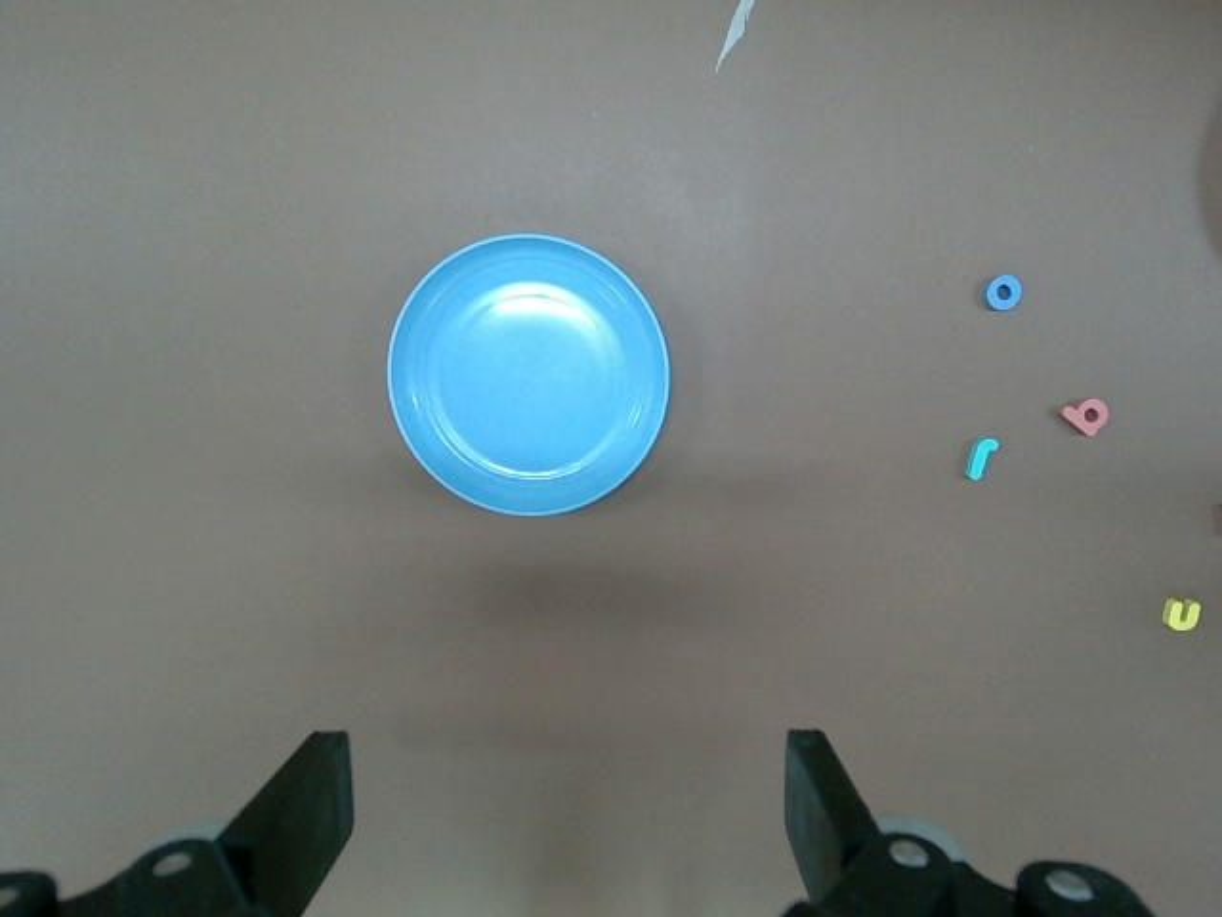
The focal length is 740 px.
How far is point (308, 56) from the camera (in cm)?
49.7
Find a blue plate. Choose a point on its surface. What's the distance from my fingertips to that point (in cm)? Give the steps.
Where the fingertips would meet: at (570, 746), depth ≈ 16.4 cm
Blue plate: at (531, 377), depth ≈ 53.4 cm
Ahead = object depth − fingertip depth = 53.4 − 16.4 = 37.0 cm
Right of the fingertips ≈ -5.1 cm
Down from the fingertips ≈ -12.7 cm
Distance = √(ahead² + right² + down²) = √(37.0² + (-5.1)² + (-12.7)²) = 39.4 cm
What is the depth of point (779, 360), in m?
0.542
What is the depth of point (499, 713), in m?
0.590
